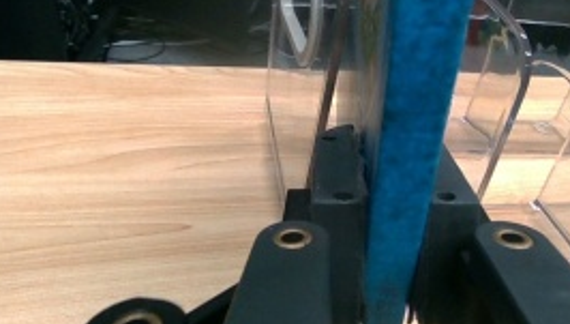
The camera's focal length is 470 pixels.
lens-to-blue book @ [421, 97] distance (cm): 6.0
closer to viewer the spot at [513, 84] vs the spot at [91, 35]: spot at [513, 84]
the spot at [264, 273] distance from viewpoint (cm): 6.5
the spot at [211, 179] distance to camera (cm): 27.5
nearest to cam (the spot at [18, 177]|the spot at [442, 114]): spot at [442, 114]
